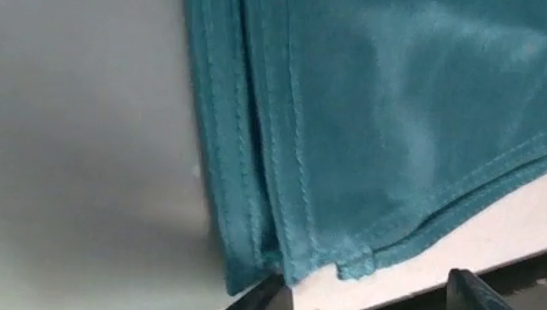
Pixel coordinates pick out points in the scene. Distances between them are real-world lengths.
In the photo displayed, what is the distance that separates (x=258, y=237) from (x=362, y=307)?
7.7cm

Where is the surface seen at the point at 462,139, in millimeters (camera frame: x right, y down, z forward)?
(47, -4, 141)

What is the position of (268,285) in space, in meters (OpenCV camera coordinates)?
(-0.001, 0.029, 0.130)

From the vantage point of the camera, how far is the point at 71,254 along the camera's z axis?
10.6 cm

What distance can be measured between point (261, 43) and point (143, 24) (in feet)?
0.058

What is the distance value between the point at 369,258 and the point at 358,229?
0.016m

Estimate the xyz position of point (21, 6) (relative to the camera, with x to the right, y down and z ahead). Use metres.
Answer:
(-0.028, -0.017, 0.075)

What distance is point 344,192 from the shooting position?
0.422 ft

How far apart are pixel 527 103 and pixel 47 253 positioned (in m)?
0.114

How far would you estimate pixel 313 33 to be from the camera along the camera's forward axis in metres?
0.097

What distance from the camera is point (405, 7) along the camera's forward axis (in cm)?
10.3

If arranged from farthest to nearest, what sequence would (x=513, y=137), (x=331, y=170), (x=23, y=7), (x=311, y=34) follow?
(x=513, y=137) → (x=331, y=170) → (x=311, y=34) → (x=23, y=7)

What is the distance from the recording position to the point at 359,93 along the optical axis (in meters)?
0.112

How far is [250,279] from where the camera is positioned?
5.28 inches

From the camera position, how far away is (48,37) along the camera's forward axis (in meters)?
0.079

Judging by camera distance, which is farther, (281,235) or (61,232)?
(281,235)

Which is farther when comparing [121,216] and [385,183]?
[385,183]

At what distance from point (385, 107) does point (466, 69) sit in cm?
2.2

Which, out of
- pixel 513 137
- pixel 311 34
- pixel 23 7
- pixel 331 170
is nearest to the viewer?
pixel 23 7

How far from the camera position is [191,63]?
0.091 meters

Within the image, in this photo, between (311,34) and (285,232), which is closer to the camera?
(311,34)

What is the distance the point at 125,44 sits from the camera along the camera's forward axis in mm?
84
